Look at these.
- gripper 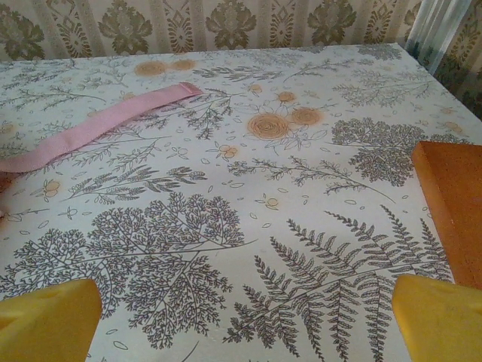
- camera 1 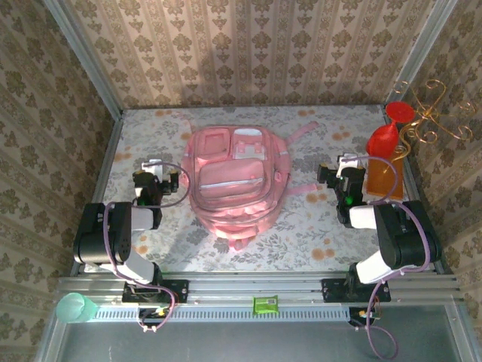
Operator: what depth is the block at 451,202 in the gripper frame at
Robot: 20.2 centimetres
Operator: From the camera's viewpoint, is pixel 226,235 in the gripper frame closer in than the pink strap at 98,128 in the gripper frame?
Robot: Yes
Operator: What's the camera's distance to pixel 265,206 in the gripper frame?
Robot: 22.0 centimetres
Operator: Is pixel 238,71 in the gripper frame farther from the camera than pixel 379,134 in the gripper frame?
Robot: Yes
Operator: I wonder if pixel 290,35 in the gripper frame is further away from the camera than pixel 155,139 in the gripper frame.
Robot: Yes
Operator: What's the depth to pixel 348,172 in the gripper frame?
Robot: 24.3 centimetres
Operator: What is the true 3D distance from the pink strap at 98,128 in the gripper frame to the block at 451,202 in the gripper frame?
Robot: 29.9 centimetres
